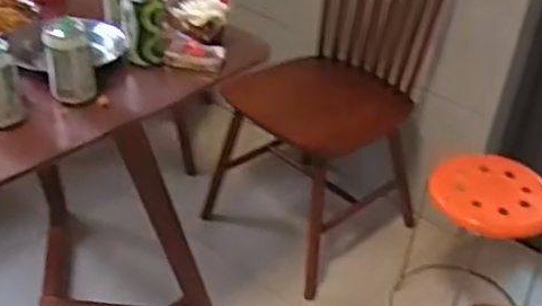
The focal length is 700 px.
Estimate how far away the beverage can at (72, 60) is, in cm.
105.4
